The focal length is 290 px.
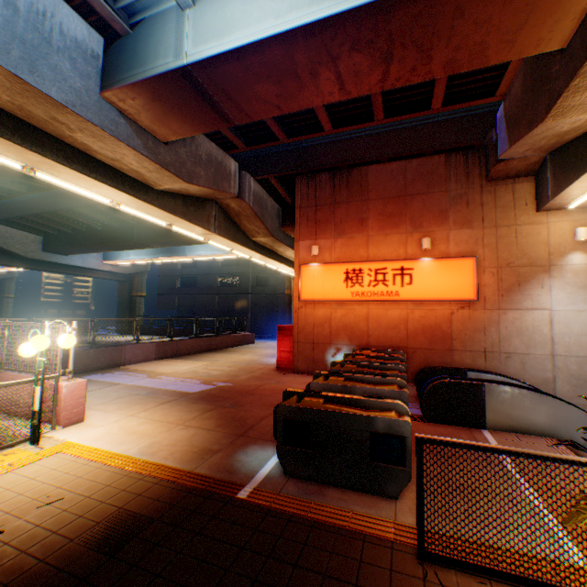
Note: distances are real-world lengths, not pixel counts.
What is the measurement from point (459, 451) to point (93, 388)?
10.4m

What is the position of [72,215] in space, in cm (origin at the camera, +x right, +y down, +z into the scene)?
(-1551, -551, 2064)

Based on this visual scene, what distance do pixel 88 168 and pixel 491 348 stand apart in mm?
13967

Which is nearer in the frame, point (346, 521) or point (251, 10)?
point (346, 521)

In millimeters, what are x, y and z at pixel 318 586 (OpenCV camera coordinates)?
(229, 2656, 2660)

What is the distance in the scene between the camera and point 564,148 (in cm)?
834

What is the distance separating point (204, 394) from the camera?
29.3ft

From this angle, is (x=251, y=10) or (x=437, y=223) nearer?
(x=251, y=10)

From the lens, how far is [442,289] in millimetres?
10875

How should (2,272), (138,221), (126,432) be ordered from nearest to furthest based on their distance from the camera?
1. (126,432)
2. (138,221)
3. (2,272)

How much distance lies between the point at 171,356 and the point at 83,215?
42.7 ft

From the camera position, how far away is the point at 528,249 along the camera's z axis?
1021 cm

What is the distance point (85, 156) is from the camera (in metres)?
8.09

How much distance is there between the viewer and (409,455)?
13.0 feet

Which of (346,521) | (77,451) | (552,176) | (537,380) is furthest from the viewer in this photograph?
(537,380)

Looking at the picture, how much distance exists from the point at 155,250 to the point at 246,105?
23739 mm

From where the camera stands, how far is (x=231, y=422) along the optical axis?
263 inches

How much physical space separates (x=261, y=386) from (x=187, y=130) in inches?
326

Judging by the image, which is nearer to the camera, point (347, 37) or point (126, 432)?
point (347, 37)

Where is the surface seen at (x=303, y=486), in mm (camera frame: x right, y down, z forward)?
(138, 2775, 4219)

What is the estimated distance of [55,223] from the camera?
2277cm

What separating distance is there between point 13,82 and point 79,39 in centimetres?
194

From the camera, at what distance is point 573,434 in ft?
19.8
